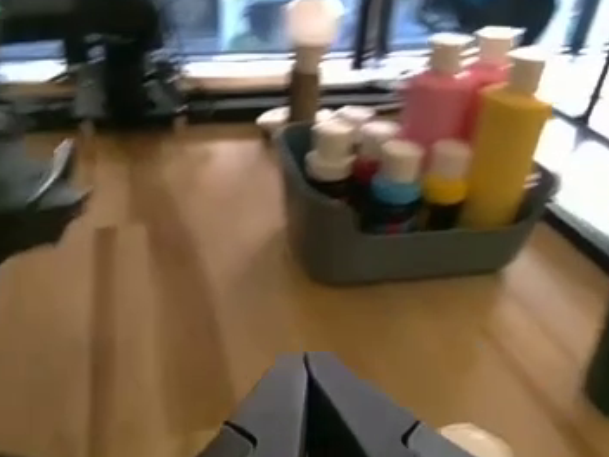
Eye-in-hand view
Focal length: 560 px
Suppose a half-photo thumbnail must exclude the small bottle located at [445, 179]. Which half, right or left, should it show?
left

Which half of the picture would contain the small bottle located at [445, 179], left or right, after a flip that keeps the left and right edges where they are?
right

If you ran np.fliplr on the photo, which side would the tall pink bottle located at [438, 94] appear on, left or right?
left

